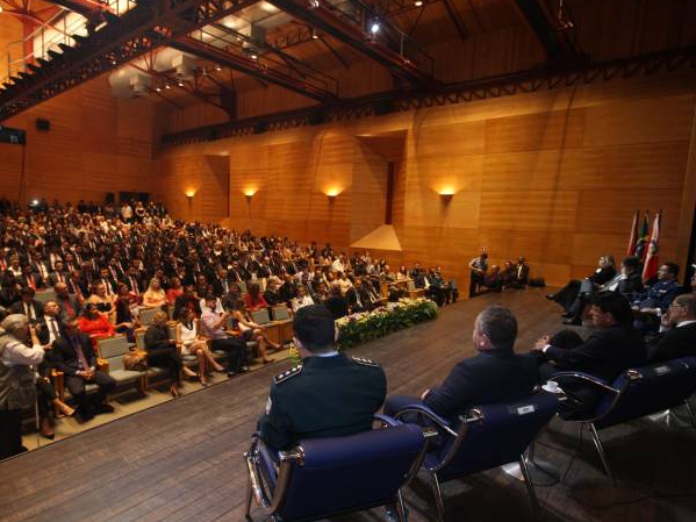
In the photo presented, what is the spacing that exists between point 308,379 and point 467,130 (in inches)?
474

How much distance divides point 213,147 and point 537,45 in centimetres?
1321

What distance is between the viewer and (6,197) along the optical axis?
1631 centimetres

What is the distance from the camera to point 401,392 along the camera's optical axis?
4061mm

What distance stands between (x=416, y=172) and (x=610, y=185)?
496cm

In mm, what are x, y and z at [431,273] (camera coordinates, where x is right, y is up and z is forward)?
(2094, -349, 11129)

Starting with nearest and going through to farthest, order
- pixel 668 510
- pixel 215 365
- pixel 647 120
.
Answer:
1. pixel 668 510
2. pixel 215 365
3. pixel 647 120

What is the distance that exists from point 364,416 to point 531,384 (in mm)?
909

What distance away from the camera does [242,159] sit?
17.6m

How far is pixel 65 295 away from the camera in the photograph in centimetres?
537

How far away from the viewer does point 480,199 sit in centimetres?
1225

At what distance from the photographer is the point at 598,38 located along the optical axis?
426 inches

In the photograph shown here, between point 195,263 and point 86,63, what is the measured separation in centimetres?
591

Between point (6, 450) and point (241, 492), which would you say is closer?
point (241, 492)

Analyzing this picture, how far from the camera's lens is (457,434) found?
1.95 m

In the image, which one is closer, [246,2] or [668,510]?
[668,510]

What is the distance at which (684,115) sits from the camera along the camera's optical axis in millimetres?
9781

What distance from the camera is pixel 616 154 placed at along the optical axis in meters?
10.5

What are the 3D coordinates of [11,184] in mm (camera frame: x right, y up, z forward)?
(-14002, 3186, 16410)

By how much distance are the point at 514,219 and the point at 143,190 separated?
1767 centimetres

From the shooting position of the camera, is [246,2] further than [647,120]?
No

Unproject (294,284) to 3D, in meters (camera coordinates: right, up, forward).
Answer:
(-1.01, -0.44, 7.75)

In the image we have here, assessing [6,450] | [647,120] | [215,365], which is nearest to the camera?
[6,450]
